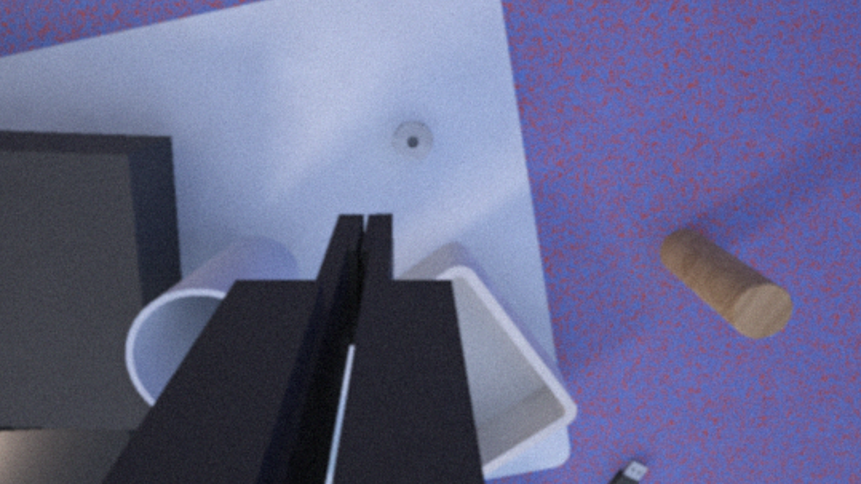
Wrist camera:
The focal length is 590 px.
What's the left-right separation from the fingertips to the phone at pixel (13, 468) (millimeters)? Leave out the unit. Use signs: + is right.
-249

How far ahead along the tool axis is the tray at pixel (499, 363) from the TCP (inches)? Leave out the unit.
7.4

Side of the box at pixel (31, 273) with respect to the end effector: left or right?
left

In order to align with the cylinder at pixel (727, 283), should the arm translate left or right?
right

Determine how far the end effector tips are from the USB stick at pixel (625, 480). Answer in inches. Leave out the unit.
13.4

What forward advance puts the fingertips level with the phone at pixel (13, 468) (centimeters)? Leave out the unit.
18.0

